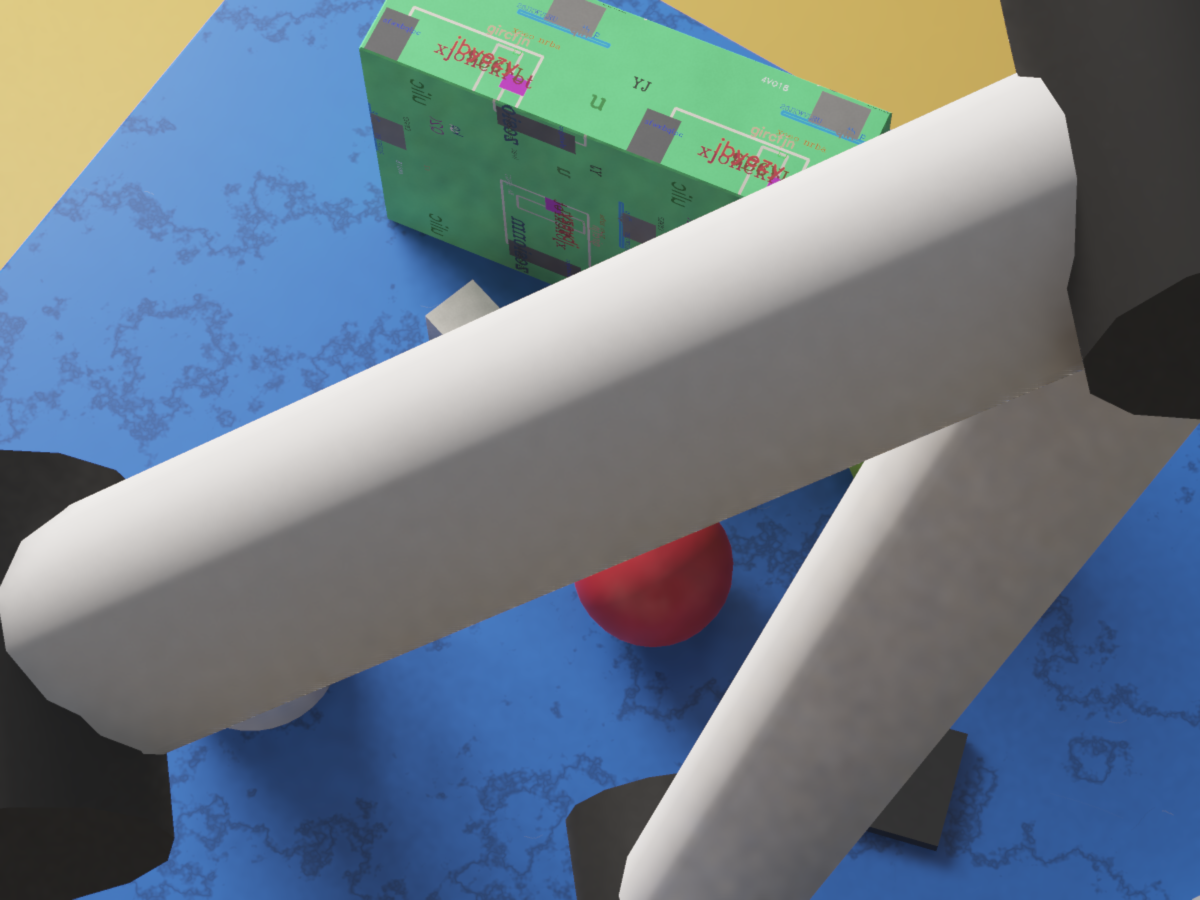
### What distance separates pixel 727,574 from the camera? (Unit: feet) No need to be exact.
4 ft

### Camera-to-pixel 820,73 range? (Unit: feet) No need to be exact.
8 ft

### I'd like the distance from the camera to the box at pixel 578,127. (Unit: feet) No need to be exact.
4 ft

### Can you tell how far pixel 630,235 is from the camera? (Unit: feet) No need to be exact.
4 ft

### Tell me the distance between the camera and pixel 727,592. (Unit: feet) No need to be exact.
4 ft

### camera to pixel 1073,375 distance pls
(Unit: feet) No need to be exact.
2 ft

### Could you estimate how far pixel 751,189 is from the camera? (Unit: feet) No need to be exact.
4 ft

### In this picture, how far from the camera is pixel 614,39? (Unit: feet) No need to be exact.
4 ft

